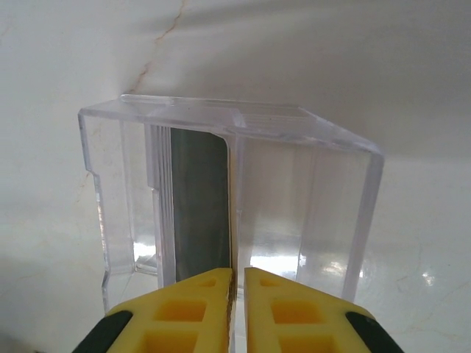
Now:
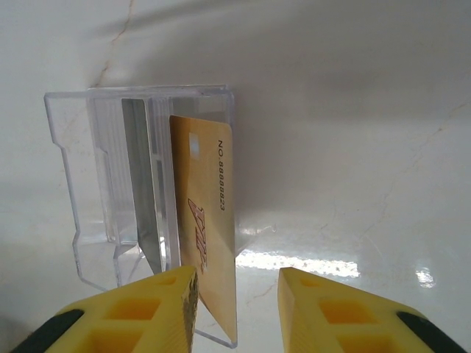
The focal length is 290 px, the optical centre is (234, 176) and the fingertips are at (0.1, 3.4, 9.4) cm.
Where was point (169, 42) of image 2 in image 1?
[230, 47]
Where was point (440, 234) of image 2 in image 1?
out of view
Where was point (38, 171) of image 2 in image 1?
[53, 184]
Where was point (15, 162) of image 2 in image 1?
[24, 170]
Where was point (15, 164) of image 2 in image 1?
[24, 173]
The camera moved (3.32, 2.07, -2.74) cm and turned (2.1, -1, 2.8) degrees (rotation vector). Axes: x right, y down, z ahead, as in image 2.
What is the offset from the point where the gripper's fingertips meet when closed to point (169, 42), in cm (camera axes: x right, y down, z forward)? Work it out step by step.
Match in image 1: (230, 47)
Lens distortion: small
With the camera's turn undone = (230, 47) rotated by (-2.1, 1, -2.8) degrees = (229, 60)
Parallax in x = 229 - 169 = 60 px
Pixels from centre = 229 - 234 = -5 px
Depth = (focal length · move right - pixels from centre · move ahead) / parallax = (290 · 3.32 - (-5) · (-2.74)) / 60 = (962.8 - 13.7) / 60 = 949.1 / 60 = 15.8 cm
Right of the camera = (x - centre x) · depth / focal length = (169 - 234) · 15.8 / 290 = -3.5 cm
Down from the camera = (y - centre y) · depth / focal length = (42 - 176) · 15.8 / 290 = -7.3 cm
From the fingertips = (right, down, depth) - fingertips = (-3.5, -7.3, 15.8) - (0.1, 3.4, 9.4) = (-3.6, -10.7, 6.4) cm
Between the fingers? no
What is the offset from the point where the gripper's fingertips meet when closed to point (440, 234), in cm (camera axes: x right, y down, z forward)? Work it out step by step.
Match in image 1: out of view, so can't triangulate
Estimated depth ≈ 14.1 cm
Right of the camera ≈ 10.2 cm
Down from the camera ≈ 2.8 cm
From the fingertips = (right, down, depth) - fingertips = (10.2, 2.8, 14.1) - (0.1, 3.4, 9.4) = (10.1, -0.6, 4.7) cm
Between the fingers? no
